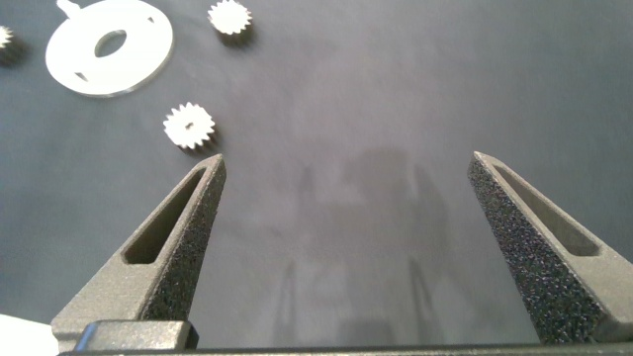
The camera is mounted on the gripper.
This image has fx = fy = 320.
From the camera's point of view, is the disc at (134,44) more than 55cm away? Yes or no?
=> No.
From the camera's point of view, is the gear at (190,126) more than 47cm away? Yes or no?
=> No.
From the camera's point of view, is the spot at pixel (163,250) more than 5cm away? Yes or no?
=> Yes.
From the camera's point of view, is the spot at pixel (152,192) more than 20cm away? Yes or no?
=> Yes.
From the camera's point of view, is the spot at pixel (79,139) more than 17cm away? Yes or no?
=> Yes.
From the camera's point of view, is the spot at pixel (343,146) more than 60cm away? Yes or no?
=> No.
